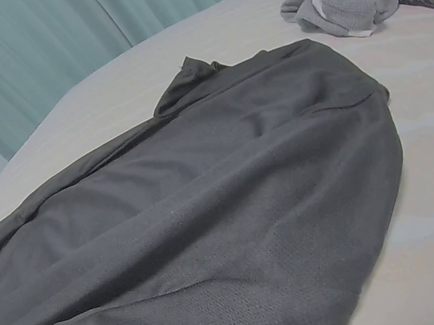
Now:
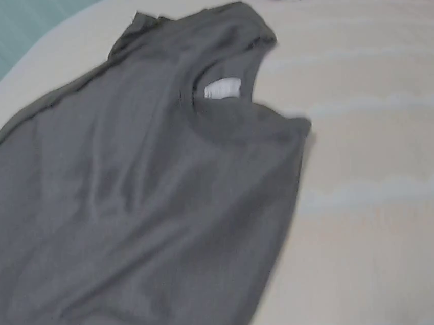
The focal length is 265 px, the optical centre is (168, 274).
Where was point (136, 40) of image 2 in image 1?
[189, 92]
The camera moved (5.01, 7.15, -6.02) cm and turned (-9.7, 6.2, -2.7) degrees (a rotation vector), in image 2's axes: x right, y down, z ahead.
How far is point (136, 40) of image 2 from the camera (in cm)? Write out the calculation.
Same point in image 1: (189, 92)
Lens distortion: too large to triangulate
Estimated depth ~ 27.4 cm
